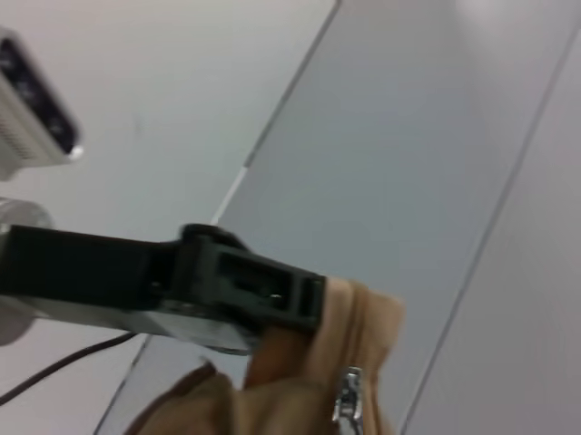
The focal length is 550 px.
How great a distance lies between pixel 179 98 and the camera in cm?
75.7

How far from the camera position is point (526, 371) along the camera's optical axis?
474 mm

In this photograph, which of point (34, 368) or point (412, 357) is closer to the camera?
point (412, 357)

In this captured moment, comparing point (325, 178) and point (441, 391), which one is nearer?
point (441, 391)

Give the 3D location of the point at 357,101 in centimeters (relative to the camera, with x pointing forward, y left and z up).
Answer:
(72.6, -8.0, 15.5)

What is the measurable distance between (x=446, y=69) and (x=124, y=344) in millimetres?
566

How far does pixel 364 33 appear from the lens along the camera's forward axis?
2.551 feet

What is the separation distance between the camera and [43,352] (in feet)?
2.359

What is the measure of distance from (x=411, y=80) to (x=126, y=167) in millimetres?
387

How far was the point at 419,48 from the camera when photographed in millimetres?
706

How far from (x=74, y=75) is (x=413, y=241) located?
45.0cm

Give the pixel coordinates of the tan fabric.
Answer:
[363, 327]

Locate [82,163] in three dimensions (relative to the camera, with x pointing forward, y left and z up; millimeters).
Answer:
(700, 271, 70)

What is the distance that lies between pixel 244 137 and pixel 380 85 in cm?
22.3

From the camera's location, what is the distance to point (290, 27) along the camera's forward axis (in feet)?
2.712

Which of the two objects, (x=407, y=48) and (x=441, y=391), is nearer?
(x=441, y=391)

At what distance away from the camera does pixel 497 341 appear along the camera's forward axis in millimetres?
494

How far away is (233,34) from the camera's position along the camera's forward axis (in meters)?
0.780
